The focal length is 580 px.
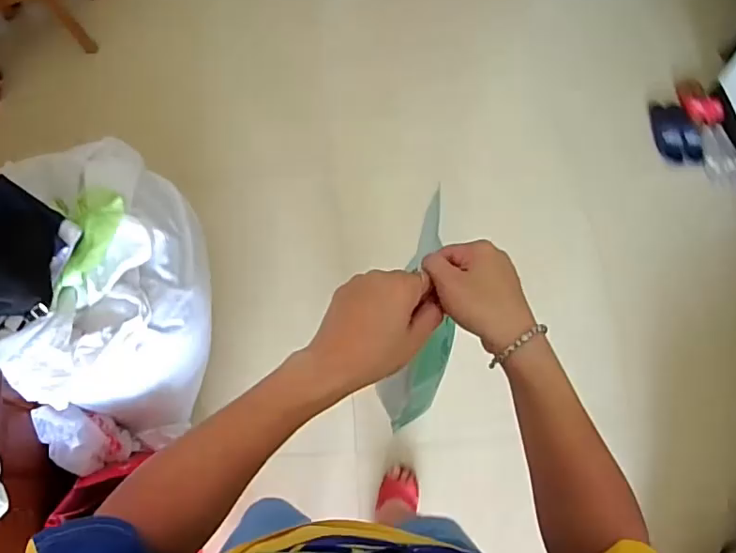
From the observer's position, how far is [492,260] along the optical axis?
451 millimetres

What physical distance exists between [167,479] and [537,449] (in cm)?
28.2

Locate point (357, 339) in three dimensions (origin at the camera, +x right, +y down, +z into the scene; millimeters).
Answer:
(-7, 45, 412)

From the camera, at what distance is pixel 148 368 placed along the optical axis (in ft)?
3.238

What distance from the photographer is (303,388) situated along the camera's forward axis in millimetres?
401

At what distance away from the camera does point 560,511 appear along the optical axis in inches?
15.96

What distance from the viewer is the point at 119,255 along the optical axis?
95.7 centimetres

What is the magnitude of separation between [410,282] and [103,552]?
293 mm

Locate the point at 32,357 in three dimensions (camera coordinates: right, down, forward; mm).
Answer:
(-559, 134, 839)

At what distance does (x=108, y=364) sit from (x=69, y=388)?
82 mm

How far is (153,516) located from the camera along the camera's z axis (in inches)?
14.24

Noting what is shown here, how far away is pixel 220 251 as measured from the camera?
1870mm

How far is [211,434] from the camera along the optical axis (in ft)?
1.276

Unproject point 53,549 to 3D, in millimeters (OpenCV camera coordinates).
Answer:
(-188, 170, 287)

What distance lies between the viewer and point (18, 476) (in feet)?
3.034
